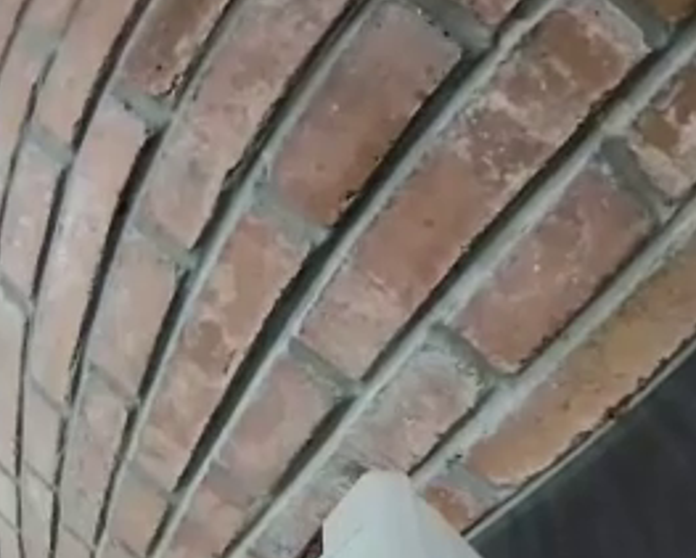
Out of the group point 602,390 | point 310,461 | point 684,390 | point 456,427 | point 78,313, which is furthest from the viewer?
point 78,313

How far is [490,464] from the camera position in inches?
8.57

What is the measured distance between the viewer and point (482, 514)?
0.224 meters

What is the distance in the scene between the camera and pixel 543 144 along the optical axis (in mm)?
187

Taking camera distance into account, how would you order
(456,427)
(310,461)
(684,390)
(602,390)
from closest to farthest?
(684,390)
(602,390)
(456,427)
(310,461)

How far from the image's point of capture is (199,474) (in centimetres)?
28.6

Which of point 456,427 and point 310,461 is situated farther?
point 310,461

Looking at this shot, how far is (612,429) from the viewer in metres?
0.185

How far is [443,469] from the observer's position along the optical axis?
0.747 feet

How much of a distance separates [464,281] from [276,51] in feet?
0.520

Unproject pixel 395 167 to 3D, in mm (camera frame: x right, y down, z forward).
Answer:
(23, -57, 210)

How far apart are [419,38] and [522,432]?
0.222 metres

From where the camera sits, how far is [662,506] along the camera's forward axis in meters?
0.117

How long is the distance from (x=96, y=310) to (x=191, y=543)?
0.722ft

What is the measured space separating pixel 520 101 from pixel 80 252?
290mm

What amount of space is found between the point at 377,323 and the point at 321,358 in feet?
0.136

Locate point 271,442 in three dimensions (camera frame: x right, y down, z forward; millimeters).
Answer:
(-56, 109, 260)

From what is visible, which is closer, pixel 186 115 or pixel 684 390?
pixel 684 390

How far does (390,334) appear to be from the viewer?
0.224 meters

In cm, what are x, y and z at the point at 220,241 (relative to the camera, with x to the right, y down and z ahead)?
(-7.4, -2.3, 24.4)

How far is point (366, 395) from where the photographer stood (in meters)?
0.234

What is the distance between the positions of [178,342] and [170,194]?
94mm

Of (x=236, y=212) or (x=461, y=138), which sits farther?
(x=236, y=212)
